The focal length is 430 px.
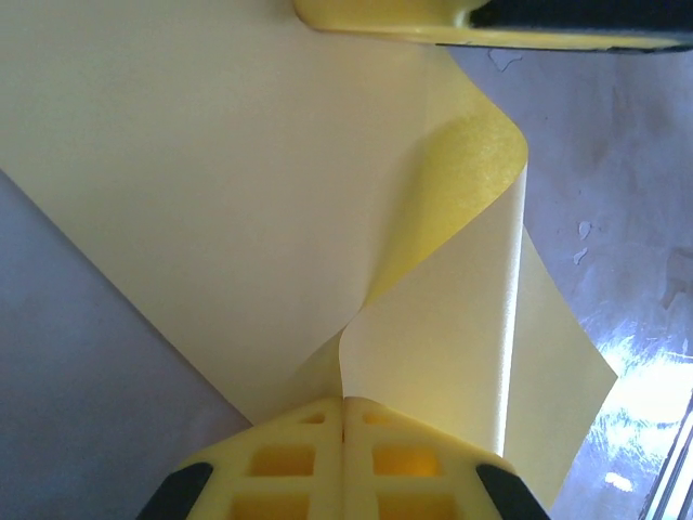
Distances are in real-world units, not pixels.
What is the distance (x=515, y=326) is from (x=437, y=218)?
4.9 centimetres

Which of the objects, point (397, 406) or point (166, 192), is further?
point (397, 406)

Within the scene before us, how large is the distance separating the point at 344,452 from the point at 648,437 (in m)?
0.207

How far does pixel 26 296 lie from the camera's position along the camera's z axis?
0.207ft

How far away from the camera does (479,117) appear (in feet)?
0.398

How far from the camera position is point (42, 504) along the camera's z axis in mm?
65

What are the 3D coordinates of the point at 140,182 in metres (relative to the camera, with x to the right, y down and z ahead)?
(-0.034, -0.014, 0.071)

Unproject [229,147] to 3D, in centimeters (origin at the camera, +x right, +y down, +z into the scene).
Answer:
(-2.1, -2.2, 8.0)

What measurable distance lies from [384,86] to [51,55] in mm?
67

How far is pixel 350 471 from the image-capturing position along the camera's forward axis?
62 mm

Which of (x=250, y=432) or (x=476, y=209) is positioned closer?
(x=250, y=432)

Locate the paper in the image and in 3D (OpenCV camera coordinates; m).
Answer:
(217,195), at (-0.023, -0.013, 0.079)

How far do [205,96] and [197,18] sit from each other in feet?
0.045

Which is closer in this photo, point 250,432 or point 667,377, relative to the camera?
point 250,432

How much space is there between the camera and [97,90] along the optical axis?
0.067m

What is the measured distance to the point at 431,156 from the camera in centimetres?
11.0

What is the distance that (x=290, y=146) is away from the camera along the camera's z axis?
8.7 centimetres

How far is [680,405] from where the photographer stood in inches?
8.93
